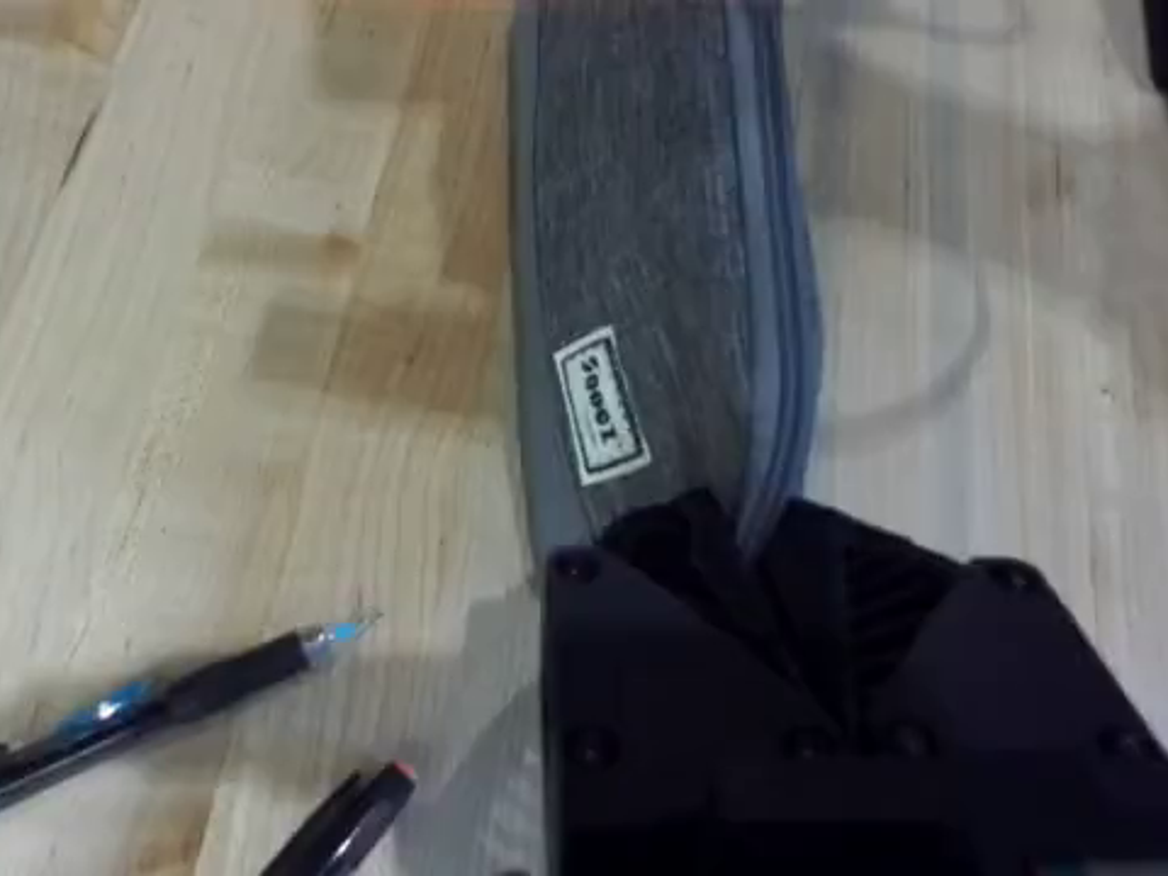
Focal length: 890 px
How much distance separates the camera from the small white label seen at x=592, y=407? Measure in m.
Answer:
0.223
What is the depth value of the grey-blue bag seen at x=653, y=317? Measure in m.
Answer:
0.209
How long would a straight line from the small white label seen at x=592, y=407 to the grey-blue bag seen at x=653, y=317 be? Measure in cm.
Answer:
2.8
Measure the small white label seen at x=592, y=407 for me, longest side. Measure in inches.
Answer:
1.5
